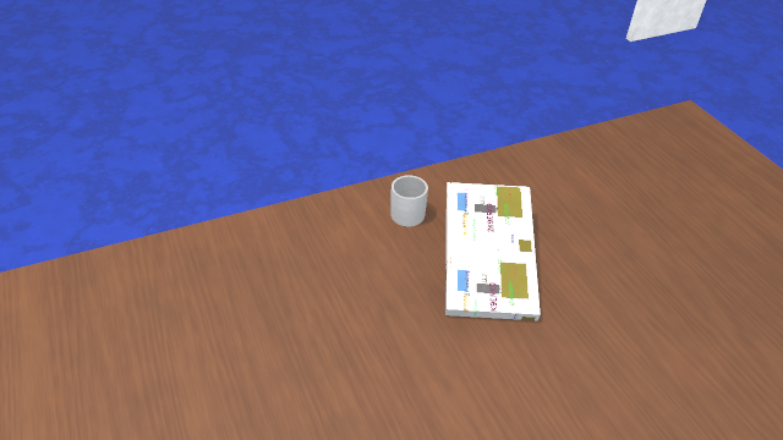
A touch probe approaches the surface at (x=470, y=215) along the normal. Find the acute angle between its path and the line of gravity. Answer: 12 degrees.
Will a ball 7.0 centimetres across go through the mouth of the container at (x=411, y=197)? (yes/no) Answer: No.
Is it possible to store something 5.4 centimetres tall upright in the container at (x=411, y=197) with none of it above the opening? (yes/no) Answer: No.
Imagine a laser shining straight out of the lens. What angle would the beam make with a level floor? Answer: 43 degrees.
